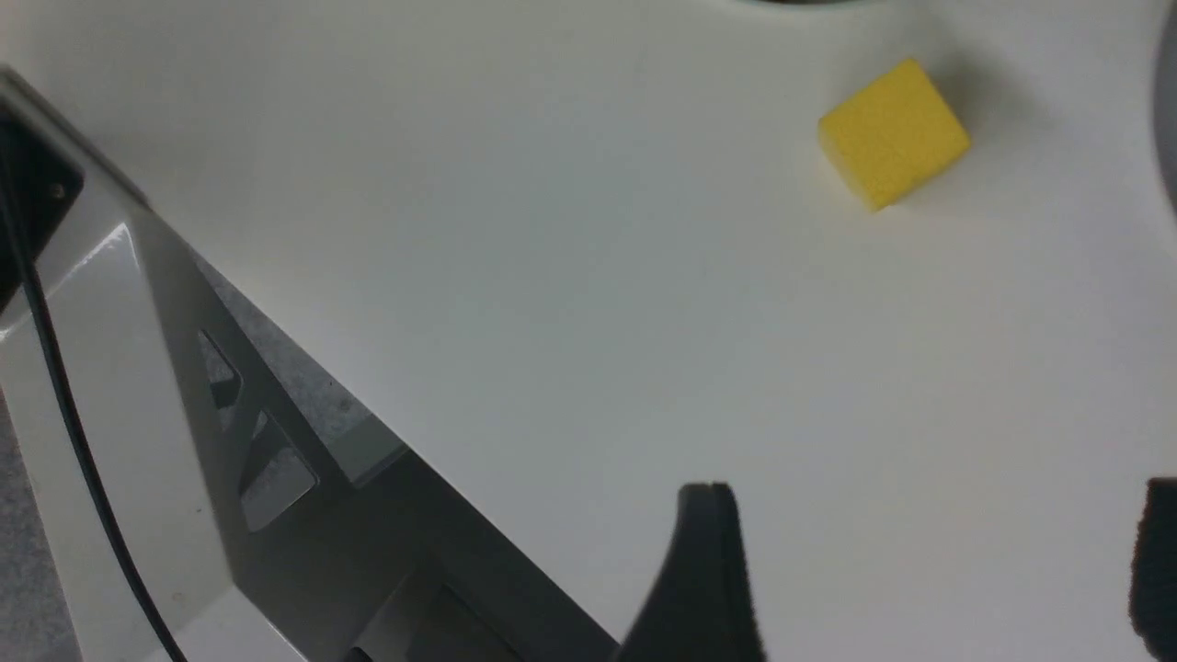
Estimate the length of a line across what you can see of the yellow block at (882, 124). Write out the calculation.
Physical span ≈ 3.6 cm
Endpoints: (859, 91), (924, 183)
Span in the image = √((924 - 859)² + (183 - 91)²) = 113 px
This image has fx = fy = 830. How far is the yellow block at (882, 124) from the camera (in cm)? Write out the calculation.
Distance from the camera = focal length × physical span / span in the image = 830 × 3.6 / 113 = 26.4 cm
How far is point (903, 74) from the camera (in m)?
0.266
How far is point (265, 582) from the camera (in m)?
0.444
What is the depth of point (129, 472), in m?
0.423
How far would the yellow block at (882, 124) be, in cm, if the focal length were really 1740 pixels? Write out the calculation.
Distance from the camera = focal length × physical span / span in the image = 1740 × 3.6 / 113 = 55.4 cm
